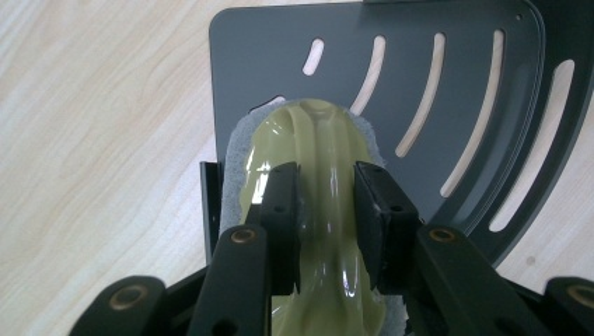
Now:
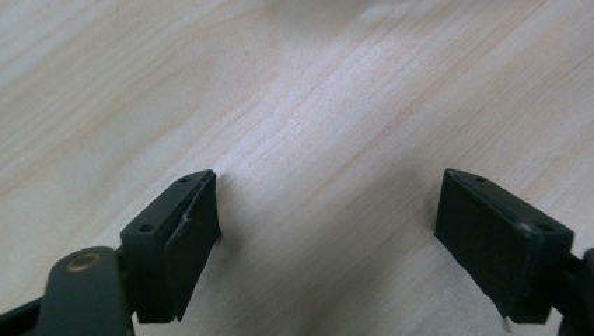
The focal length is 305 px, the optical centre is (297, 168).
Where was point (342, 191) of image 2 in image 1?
out of view
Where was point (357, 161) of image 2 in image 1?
out of view
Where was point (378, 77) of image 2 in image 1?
out of view
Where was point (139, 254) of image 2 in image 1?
on the gripper
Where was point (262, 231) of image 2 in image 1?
out of view
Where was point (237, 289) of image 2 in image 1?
out of view
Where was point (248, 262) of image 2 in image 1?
out of view
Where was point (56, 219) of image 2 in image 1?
out of view
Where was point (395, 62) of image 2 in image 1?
out of view
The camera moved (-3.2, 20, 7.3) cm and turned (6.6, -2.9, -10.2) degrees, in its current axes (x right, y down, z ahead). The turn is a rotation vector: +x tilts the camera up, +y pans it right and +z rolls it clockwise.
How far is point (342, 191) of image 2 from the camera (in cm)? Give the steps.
Match in image 1: out of view, so can't triangulate
Estimated depth ~ 10.5 cm
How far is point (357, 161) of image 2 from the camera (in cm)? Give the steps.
Match in image 1: out of view, so can't triangulate
Estimated depth ~ 10.6 cm
